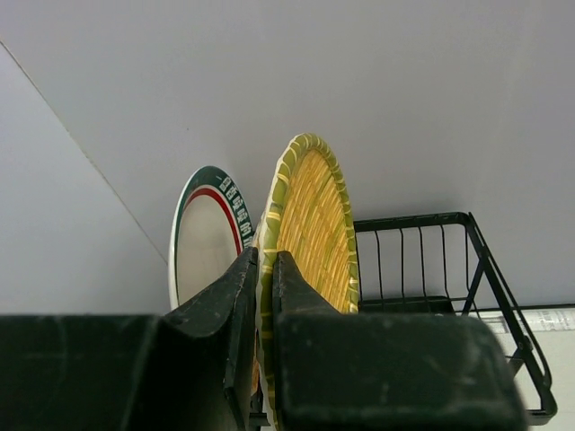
Query: What distance separates the surface at (77, 154) from the camera, in centimeters? Tell me briefly.
Result: Looks like 33 cm.
Query: Report the depth value at the surface at (72, 277). (in centimeters) Tell me briefly.
Result: The camera is 31 cm from the surface at (72, 277).
Query: The surface at (173, 260) and the surface at (271, 139): which one is nearer to the camera? Tell me briefly.
Result: I'd say the surface at (173, 260).
Query: Am I right that the surface at (270, 251) is closer to the camera than the surface at (461, 77), or not? Reply YES or NO.
Result: YES
Query: Is the surface at (295, 31) in excess of 54 cm from the lens? Reply YES or NO.
Result: NO
Query: If I drew a straight line from the surface at (295, 31) to the surface at (461, 77), how long would it be, in centimeters? Tell me briefly.
Result: Just about 14 cm.
Query: Report the point-to-point distance between the surface at (77, 154) and the surface at (271, 139). (in centimeters) Tell me briefly.
Result: roughly 18 cm
